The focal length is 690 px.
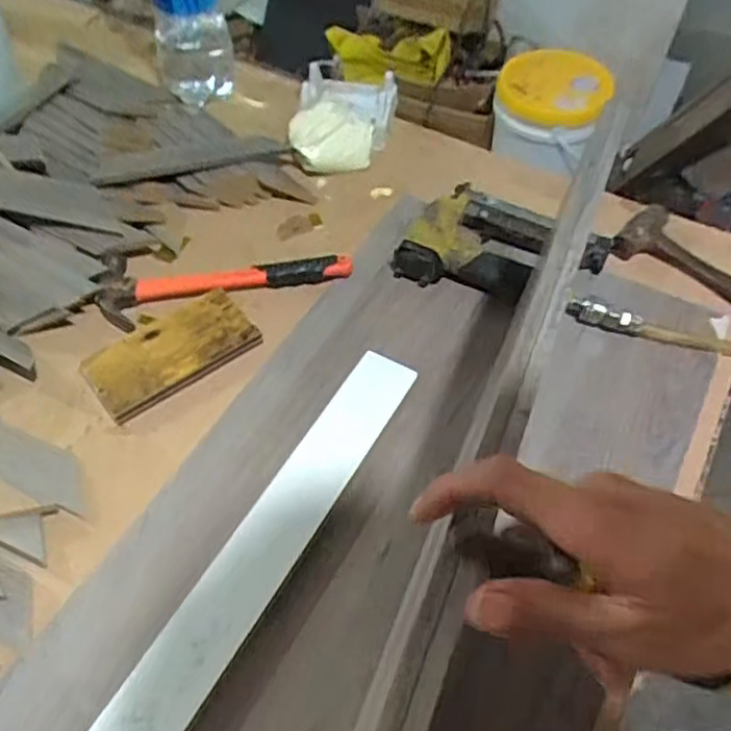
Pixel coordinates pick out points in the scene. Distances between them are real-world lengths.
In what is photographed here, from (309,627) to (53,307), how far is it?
14.95 inches

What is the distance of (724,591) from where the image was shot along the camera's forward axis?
0.239 metres

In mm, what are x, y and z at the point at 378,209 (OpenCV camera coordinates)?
(15, -177, 782)

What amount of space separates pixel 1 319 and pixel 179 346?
17.0 cm

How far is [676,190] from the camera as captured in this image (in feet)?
7.236

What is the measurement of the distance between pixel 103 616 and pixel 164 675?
3.00 inches

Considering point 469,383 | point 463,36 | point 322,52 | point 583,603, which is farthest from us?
point 322,52

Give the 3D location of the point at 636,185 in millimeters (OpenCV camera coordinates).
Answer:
(861, -570, 2185)

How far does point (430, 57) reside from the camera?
2.095 metres

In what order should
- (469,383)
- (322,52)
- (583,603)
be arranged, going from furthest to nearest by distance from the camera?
(322,52)
(469,383)
(583,603)

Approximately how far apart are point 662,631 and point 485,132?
2053mm

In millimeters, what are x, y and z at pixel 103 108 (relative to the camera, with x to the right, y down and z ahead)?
(-316, -310, 831)

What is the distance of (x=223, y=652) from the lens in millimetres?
468

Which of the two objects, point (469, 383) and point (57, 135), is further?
point (57, 135)

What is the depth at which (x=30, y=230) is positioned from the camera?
2.340 ft

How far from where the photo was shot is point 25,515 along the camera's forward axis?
1.771ft

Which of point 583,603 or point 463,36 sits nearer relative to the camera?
point 583,603

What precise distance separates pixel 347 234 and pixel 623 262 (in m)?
0.297

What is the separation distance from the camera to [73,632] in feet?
1.633

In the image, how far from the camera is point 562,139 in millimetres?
1902

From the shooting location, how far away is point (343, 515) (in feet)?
1.735

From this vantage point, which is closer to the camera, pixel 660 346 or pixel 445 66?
pixel 660 346

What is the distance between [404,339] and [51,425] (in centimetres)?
32.7
